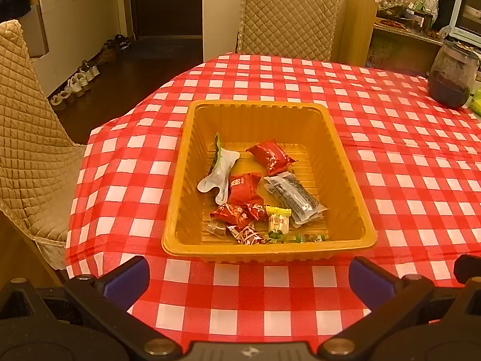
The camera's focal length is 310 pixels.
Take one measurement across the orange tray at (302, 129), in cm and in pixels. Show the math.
Physical size ≈ 21.3 cm
Edge pixels: (174, 181), (357, 183)
Size in pixels = √((357 - 174)² + (183 - 181)²) = 183 px
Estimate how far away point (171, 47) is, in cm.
276.7
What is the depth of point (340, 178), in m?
0.370
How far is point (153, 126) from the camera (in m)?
0.509
